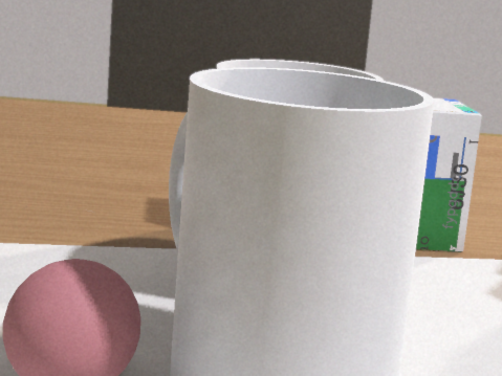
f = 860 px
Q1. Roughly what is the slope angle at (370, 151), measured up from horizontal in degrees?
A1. 90

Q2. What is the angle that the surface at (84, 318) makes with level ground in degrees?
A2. 62

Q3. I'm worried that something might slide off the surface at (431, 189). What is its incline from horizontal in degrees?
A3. 90

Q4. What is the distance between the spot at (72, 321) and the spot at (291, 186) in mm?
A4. 79

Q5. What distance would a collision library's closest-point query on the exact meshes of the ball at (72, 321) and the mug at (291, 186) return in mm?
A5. 10

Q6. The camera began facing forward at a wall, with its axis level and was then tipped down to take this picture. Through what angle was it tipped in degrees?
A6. 16

